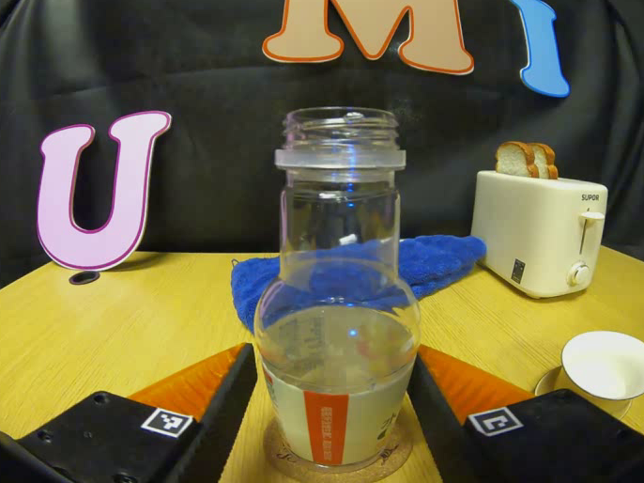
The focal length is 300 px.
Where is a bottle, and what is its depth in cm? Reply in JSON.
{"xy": [337, 307], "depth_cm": 9.3}
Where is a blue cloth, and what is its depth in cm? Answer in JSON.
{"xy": [437, 257], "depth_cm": 36.7}
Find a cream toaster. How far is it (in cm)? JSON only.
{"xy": [538, 215], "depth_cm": 28.0}
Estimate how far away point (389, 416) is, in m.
0.10
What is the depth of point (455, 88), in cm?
42.2
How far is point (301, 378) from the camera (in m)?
0.09
